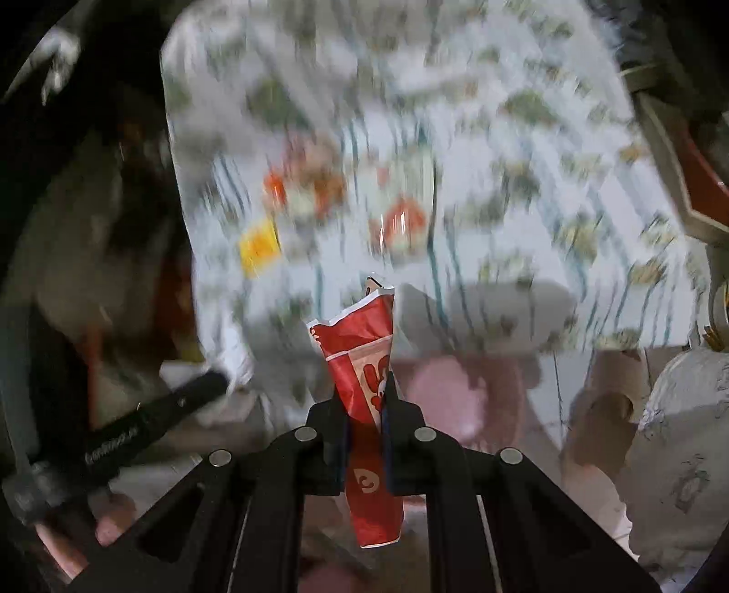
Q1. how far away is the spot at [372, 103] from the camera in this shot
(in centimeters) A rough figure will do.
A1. 28 cm

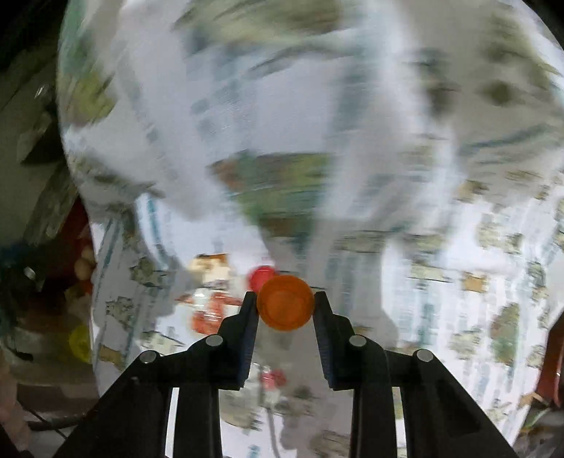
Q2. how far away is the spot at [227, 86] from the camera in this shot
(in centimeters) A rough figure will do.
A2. 7 cm

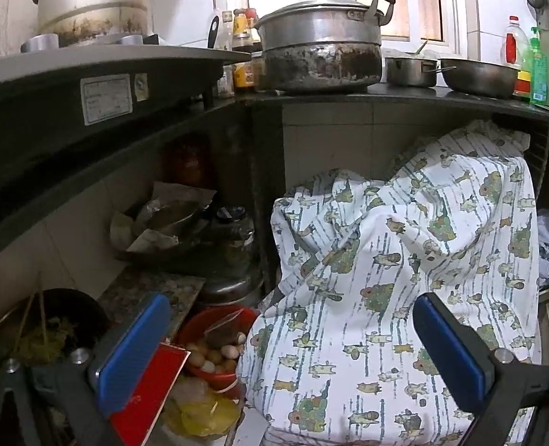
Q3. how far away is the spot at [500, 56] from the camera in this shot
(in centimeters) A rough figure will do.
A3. 58 cm

